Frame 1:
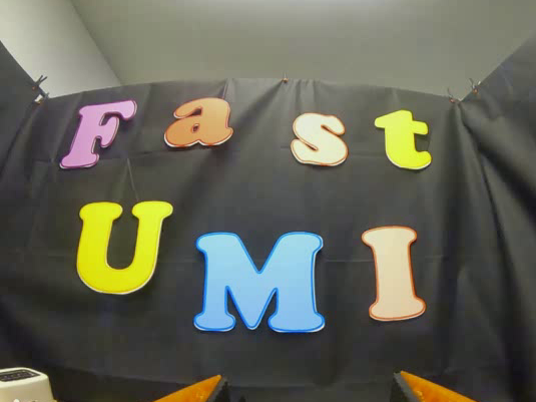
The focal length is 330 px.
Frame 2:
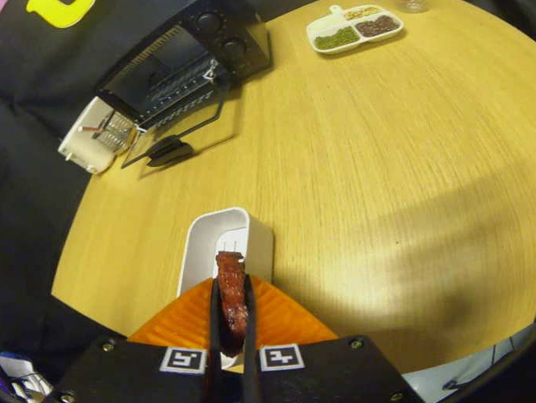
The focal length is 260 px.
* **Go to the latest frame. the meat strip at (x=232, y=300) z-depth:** 4.5 in
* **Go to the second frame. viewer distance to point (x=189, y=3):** 9.1 in
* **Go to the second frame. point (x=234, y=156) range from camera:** 12.0 in
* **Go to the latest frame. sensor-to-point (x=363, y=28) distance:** 10.2 in
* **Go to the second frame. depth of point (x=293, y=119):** 11.0 in
